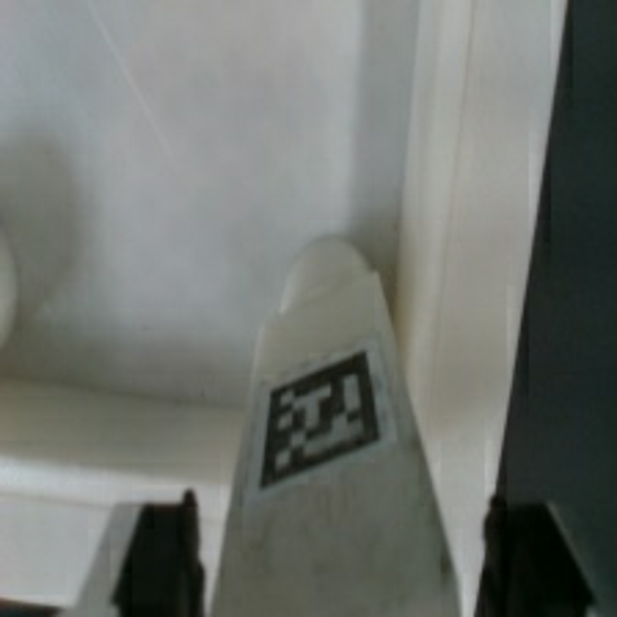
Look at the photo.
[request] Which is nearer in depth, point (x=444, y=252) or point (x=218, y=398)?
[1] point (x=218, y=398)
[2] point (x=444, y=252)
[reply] [2] point (x=444, y=252)
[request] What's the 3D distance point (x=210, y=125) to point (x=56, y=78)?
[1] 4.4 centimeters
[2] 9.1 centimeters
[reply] [1] 4.4 centimeters
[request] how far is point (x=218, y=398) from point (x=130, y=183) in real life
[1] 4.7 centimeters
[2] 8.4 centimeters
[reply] [1] 4.7 centimeters
